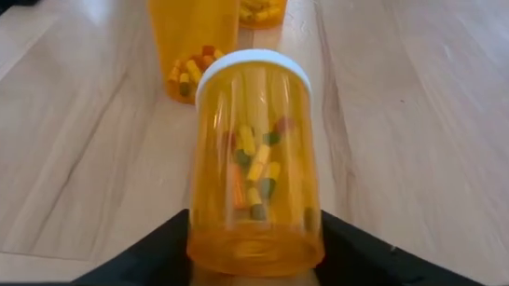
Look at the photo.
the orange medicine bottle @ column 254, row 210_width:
1.5 inches
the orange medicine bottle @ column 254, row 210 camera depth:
3.1 inches
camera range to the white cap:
4.1 inches
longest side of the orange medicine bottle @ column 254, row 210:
3.0 inches
